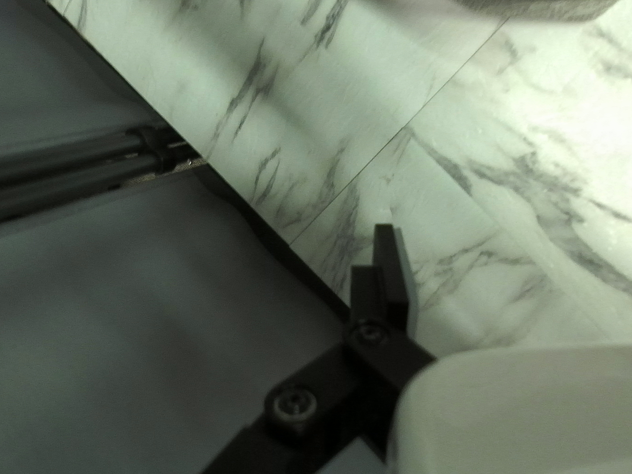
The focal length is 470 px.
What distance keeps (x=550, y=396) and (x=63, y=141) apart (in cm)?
41.1

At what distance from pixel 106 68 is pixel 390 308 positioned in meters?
0.46

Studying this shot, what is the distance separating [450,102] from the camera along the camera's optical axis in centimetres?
36.3

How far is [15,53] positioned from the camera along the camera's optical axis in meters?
0.42

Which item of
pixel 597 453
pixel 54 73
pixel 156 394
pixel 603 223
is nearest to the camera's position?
pixel 597 453

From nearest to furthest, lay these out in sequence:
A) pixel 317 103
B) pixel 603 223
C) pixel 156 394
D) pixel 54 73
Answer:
pixel 156 394
pixel 603 223
pixel 317 103
pixel 54 73

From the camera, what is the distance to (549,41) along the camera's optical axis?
1.072 feet

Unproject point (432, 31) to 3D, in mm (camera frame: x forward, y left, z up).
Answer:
(352, -87, 153)

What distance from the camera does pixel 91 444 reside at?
271 mm

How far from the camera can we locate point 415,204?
0.40 metres

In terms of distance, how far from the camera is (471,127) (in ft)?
1.19

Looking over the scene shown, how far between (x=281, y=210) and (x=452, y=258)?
161 mm

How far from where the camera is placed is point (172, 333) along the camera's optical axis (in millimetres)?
346

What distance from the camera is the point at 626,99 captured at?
0.32 m

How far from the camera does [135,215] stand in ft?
1.31

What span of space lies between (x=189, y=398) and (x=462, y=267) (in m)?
0.24

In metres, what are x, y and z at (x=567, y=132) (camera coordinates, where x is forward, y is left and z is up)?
(0.339, -0.183, 0.076)

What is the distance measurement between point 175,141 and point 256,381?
0.803 ft

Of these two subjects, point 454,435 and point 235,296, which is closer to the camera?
point 454,435

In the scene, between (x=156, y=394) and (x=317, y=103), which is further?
(x=317, y=103)

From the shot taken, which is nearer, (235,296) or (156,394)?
(156,394)

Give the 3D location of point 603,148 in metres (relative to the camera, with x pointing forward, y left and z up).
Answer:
(0.333, -0.207, 0.064)

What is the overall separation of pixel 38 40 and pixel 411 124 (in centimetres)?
35.1
